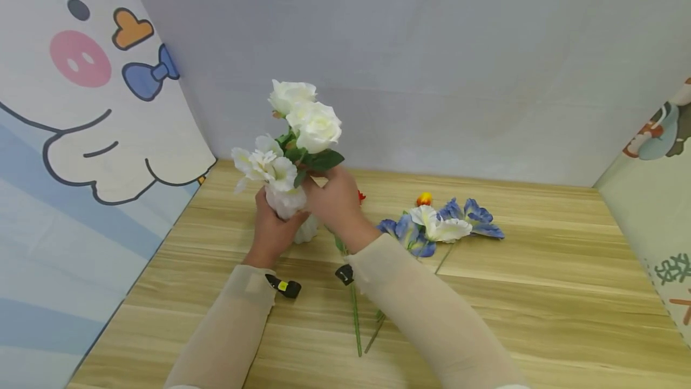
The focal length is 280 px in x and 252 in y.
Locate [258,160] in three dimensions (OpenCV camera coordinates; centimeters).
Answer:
(-13.7, -5.9, 41.2)

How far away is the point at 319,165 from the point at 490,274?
1.391 feet

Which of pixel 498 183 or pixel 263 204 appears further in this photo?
pixel 498 183

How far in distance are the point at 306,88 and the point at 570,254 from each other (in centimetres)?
63.1

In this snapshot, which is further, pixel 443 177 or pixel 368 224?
pixel 443 177

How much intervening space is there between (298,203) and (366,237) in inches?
5.77

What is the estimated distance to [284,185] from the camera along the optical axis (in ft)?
1.407

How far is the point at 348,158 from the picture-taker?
72.8 cm

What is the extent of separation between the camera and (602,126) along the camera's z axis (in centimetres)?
58.6

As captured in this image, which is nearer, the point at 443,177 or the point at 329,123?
the point at 329,123

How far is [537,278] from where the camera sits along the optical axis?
537 millimetres

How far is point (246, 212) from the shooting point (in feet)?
2.118

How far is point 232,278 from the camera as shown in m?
0.443

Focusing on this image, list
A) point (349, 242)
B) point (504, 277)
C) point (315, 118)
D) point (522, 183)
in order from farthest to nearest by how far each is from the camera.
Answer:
point (522, 183)
point (504, 277)
point (349, 242)
point (315, 118)

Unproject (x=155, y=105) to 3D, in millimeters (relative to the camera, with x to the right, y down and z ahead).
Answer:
(-410, -209, 578)

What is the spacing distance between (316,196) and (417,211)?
0.922 feet

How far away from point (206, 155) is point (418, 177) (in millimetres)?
568

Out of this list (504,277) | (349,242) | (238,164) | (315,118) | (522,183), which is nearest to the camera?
(315,118)

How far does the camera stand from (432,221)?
586mm

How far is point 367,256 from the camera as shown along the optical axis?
355mm

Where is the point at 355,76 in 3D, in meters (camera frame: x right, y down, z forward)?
(0.012, -0.297, 0.621)

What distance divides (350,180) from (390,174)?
341 millimetres

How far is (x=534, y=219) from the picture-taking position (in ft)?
2.081
